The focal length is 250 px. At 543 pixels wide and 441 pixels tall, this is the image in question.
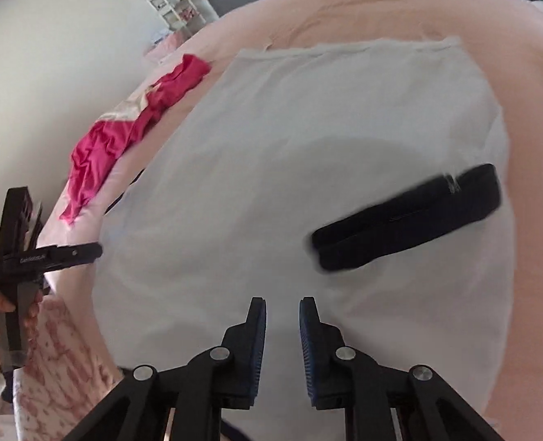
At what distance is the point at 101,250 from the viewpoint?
297mm

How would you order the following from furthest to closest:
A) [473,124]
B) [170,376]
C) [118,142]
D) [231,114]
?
[118,142] > [231,114] > [473,124] > [170,376]

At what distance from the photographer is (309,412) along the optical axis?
0.115 m

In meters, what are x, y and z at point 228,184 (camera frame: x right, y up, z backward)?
(-0.041, 0.034, -0.239)

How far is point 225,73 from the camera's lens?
41.4cm

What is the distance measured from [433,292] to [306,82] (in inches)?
10.80

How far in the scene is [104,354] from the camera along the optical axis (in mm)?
210

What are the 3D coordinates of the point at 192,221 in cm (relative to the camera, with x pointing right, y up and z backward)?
(-7.6, -0.1, -23.6)

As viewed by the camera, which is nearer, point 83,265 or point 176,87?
point 83,265

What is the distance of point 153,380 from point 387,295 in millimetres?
127

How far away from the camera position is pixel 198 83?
18.21 inches

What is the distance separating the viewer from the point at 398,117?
7.69 inches

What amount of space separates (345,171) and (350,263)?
0.263 feet

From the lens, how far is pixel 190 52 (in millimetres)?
702

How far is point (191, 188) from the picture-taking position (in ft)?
0.864

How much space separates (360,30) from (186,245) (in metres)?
0.427

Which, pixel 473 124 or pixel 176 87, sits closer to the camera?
pixel 473 124

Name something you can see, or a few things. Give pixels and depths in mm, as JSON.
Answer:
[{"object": "shirt", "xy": [305, 140], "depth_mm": 225}]
